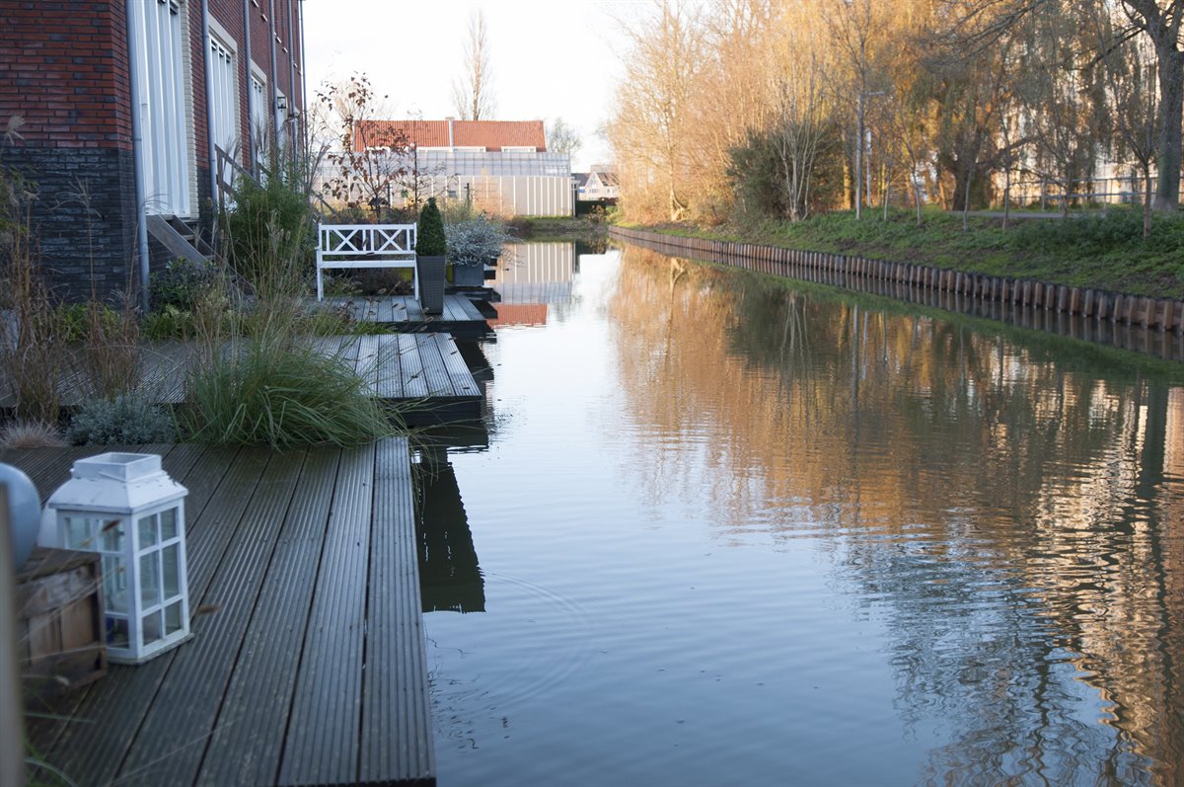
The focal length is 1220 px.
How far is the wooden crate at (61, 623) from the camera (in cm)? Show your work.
Opposite edges: (53, 548), (62, 692)
True size ≈ 29.3 cm
Size in pixels = √((62 − 53)² + (692 − 548)²) = 144 px
Distance = focal length × true size ÷ size in pixels = 1220 × 29.3 ÷ 144 = 248.2 cm
